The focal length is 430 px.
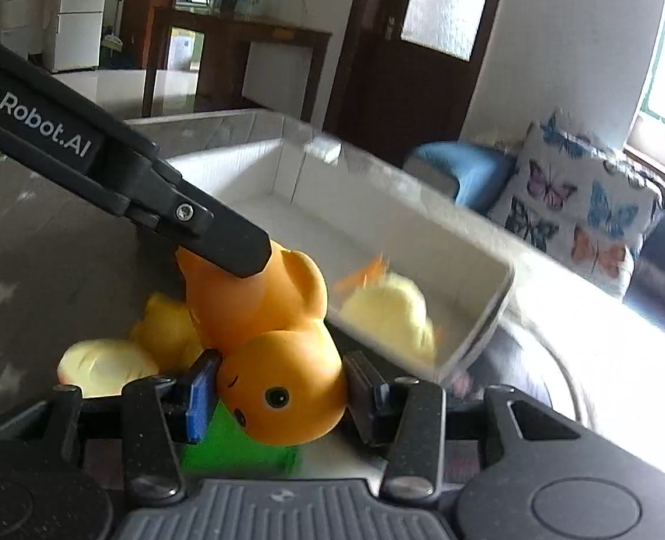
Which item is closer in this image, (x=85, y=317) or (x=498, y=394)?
(x=498, y=394)

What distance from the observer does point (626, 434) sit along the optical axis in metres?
0.319

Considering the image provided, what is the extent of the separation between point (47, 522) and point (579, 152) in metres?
1.749

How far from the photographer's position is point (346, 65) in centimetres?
236.3

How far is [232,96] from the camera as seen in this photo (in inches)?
113.35

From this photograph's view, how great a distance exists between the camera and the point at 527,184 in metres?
1.523

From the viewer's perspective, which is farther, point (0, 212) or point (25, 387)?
point (0, 212)

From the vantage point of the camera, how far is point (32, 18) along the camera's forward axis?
291.3 centimetres

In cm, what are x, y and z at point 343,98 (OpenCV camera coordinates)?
(8.1, -102.0, 246.0)

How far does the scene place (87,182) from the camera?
83mm

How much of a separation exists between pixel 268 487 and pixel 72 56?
4439 millimetres

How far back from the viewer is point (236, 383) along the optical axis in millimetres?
124

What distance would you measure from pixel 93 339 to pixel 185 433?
219 mm

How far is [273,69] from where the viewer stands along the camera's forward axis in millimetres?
2662

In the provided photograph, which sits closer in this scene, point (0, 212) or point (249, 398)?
point (249, 398)

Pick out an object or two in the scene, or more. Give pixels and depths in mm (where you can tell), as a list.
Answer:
- green packet [236, 441]
- round yellow-topped case [104, 368]: 217 mm
- white-lined box [487, 312]: 309 mm
- smaller yellow duck [166, 330]: 250 mm

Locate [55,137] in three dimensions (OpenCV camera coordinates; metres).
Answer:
(-0.058, -0.028, 0.075)

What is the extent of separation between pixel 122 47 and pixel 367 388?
15.410 ft
